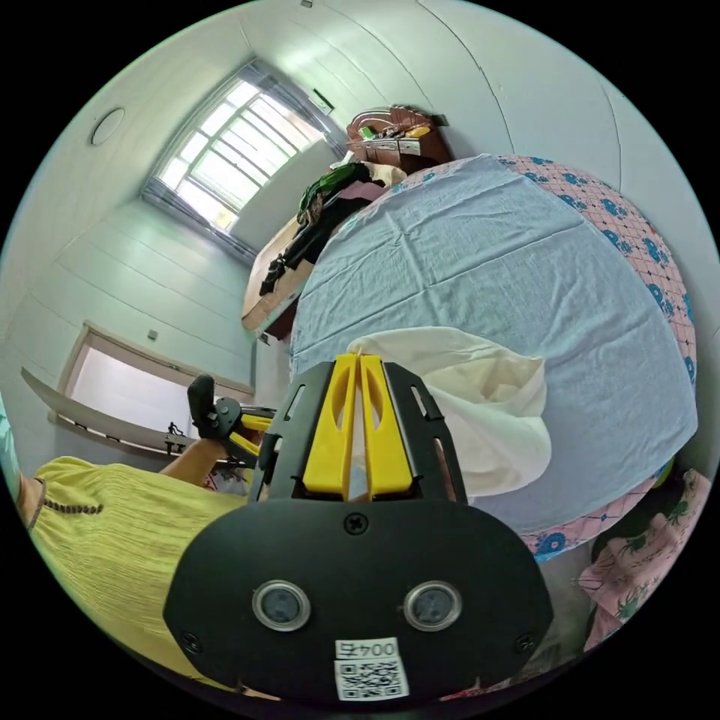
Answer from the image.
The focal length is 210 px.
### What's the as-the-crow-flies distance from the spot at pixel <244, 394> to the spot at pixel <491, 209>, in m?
2.98 m

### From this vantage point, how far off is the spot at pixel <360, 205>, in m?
1.53 m

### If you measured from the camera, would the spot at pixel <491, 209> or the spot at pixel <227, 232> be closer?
the spot at pixel <491, 209>

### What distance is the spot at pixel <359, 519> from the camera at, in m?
0.05 m

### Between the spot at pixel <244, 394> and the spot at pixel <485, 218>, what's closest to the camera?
the spot at pixel <485, 218>

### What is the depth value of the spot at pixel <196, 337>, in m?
2.20 m

